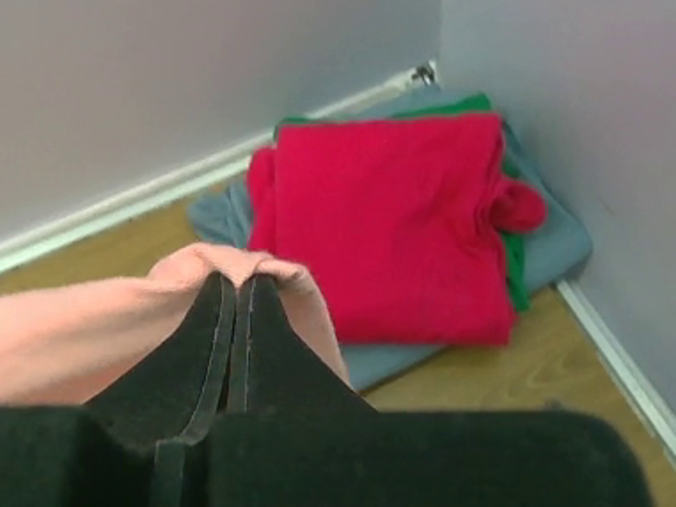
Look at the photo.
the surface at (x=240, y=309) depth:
119 mm
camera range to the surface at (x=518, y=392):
590 mm
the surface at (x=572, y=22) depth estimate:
511 mm
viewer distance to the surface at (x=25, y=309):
204 mm
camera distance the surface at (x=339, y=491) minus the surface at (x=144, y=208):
-646 mm
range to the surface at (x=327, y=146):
581 mm
